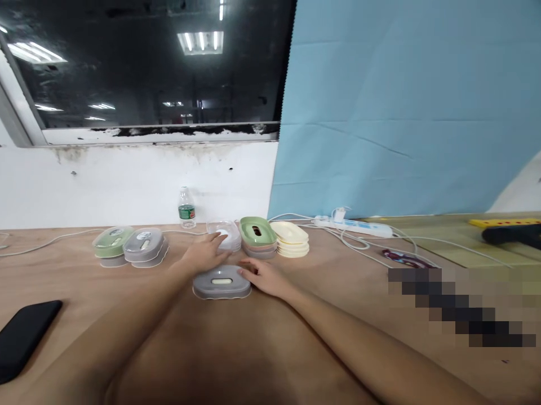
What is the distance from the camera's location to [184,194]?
594 mm

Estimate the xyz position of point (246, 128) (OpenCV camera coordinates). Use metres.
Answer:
(-0.084, -0.341, 0.627)

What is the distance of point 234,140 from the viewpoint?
2.055ft

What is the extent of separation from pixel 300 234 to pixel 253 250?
173 millimetres

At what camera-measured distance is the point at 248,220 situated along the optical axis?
22.17 inches

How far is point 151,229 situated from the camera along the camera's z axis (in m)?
0.46

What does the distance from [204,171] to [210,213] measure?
0.23m

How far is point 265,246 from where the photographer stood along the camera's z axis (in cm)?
52.5

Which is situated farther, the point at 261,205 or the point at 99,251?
the point at 261,205

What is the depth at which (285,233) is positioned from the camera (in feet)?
1.98

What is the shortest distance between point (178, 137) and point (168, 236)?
48.6cm

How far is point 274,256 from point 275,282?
0.17 meters

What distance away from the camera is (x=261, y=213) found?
2.574 ft

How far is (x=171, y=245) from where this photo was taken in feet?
1.79

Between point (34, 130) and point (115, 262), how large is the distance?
0.64 metres

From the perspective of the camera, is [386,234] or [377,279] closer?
[377,279]

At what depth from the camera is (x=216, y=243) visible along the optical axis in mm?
430

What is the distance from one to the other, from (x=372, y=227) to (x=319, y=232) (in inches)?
7.36

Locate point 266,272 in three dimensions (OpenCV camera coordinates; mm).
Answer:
(-11, 203, 411)

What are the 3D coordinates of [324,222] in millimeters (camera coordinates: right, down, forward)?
(199, 109, 826)
